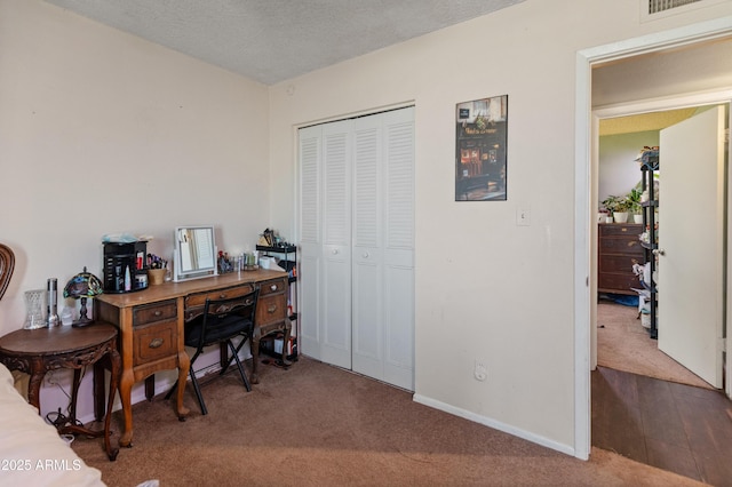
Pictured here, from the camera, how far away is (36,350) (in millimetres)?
1729

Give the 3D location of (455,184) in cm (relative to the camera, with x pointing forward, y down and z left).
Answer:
(237, -38, -58)

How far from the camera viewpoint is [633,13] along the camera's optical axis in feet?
5.95

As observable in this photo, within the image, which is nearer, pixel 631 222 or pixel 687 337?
pixel 687 337

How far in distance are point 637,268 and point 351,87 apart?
4388 mm

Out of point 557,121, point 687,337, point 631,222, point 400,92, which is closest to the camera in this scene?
point 557,121

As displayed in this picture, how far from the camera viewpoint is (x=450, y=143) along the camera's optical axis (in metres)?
2.39

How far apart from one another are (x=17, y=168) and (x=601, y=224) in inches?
249

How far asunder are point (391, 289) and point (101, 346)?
1.83 metres

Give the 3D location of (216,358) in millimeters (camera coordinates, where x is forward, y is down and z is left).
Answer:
(3080, 958, 1244)

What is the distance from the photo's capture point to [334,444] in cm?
210

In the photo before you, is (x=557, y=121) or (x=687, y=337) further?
(x=687, y=337)

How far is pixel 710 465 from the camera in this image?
6.30ft

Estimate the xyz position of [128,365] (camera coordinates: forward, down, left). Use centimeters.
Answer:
(205, 68, 132)

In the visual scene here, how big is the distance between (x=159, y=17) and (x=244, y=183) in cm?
135

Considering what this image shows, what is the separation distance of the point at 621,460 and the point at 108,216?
3.37 meters

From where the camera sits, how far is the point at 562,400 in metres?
2.04

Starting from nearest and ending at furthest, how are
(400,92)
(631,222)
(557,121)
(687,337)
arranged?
(557,121), (400,92), (687,337), (631,222)

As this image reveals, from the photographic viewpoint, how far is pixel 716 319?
110 inches

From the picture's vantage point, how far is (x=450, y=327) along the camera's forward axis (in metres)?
2.43

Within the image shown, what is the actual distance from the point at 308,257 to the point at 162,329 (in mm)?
1387

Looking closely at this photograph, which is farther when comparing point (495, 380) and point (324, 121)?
point (324, 121)

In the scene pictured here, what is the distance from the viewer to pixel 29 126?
82.7 inches
